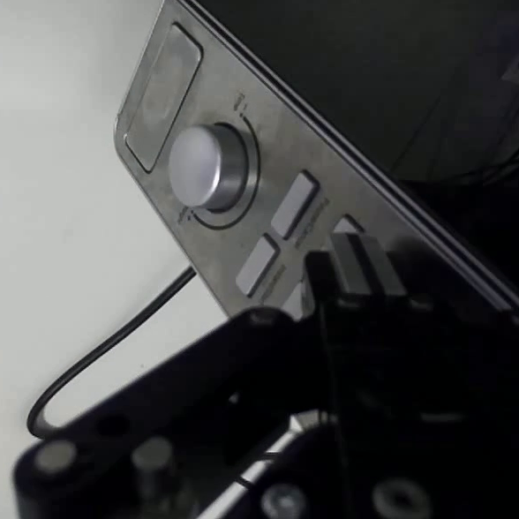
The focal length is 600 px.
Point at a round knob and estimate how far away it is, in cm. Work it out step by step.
Pixel: (207, 166)
Opposite edges: (209, 124), (209, 211)
Apparent size = 211 - 124 = 87 px
Physical size ≈ 3.0 cm
Distance = focal length * physical size / apparent size = 600 * 3.0 / 87 = 20.7 cm
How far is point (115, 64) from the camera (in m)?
0.28
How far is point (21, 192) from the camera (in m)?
0.30
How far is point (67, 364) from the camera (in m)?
0.41
